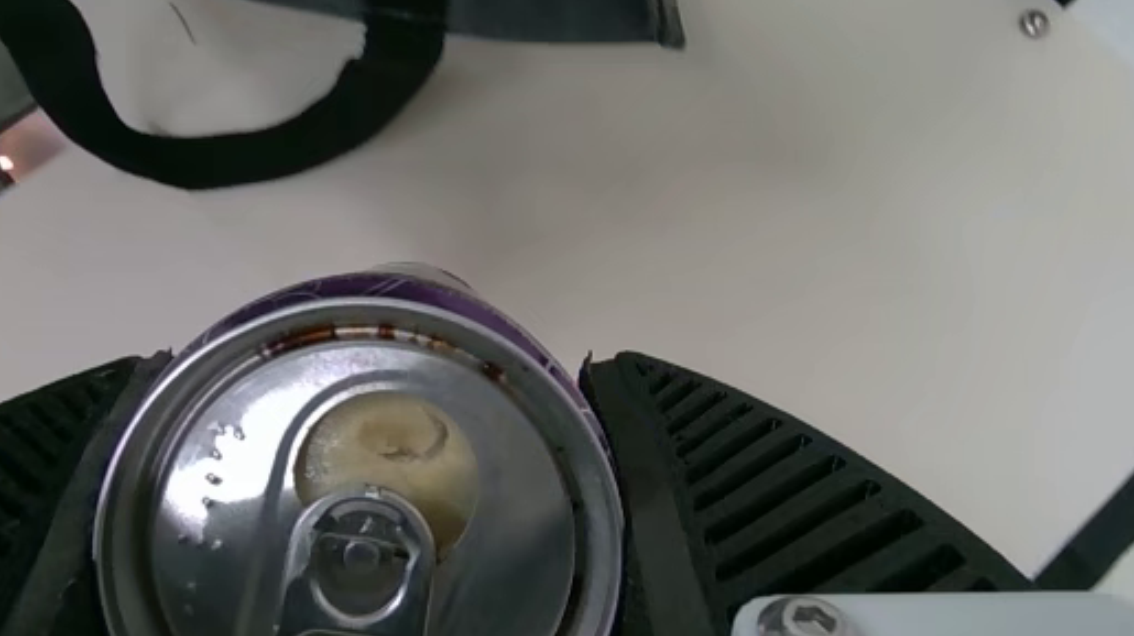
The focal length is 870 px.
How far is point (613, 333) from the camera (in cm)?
35.0
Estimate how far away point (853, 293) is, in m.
0.36
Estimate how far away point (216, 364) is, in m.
0.09
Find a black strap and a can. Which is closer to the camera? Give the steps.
Black strap: pixel (1115, 527), depth: about 34.3 cm
Can: pixel (362, 516), depth: about 8.8 cm
Compare the depths: 8.8 < 34.3
Closer to the camera: can
